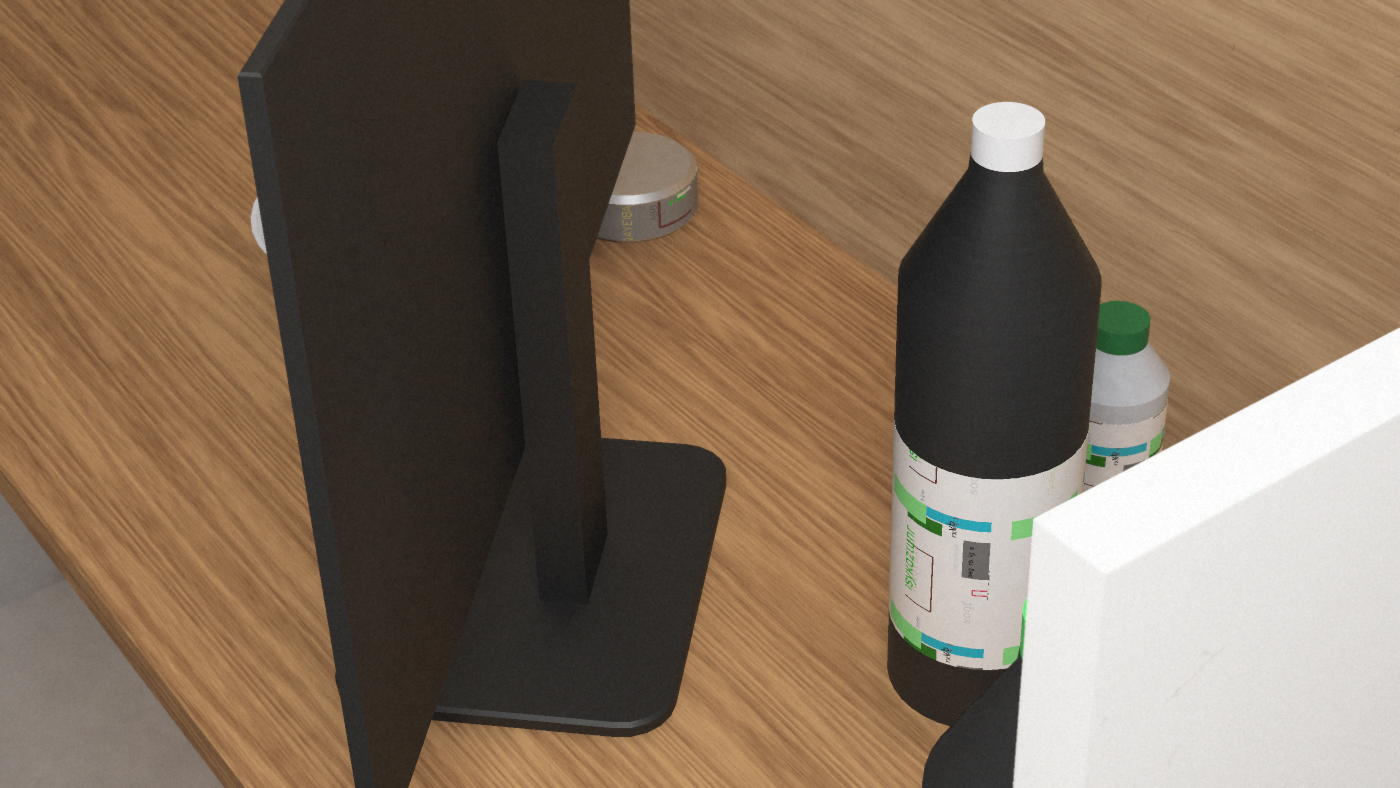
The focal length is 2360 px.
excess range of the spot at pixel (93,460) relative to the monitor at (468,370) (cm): 30
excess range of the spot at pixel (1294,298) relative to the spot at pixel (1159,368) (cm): 27
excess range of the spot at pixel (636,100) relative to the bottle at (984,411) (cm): 108
